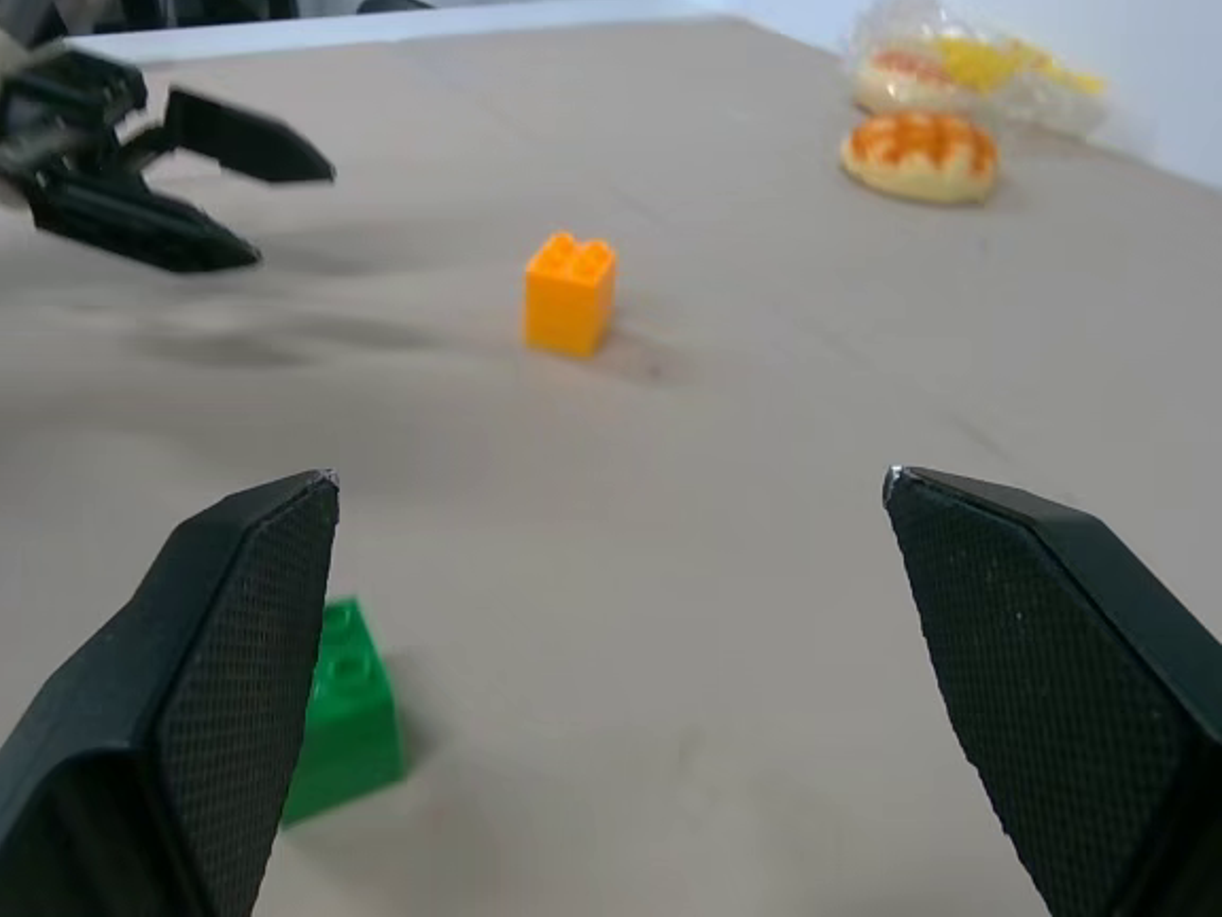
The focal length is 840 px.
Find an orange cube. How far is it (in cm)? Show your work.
Location: (571, 291)
Opposite edges: (565, 354), (573, 236)
Span in pixels = sqrt((573 - 565)^2 + (354 - 236)^2) = 118 px
True span ≈ 4.9 cm
Depth = focal length * true span / span in pixels = 840 * 4.9 / 118 = 34.9 cm
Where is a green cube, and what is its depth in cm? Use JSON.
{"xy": [340, 680], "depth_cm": 17.9}
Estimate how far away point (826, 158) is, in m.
0.553
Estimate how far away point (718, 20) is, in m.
0.872
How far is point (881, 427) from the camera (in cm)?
31.5
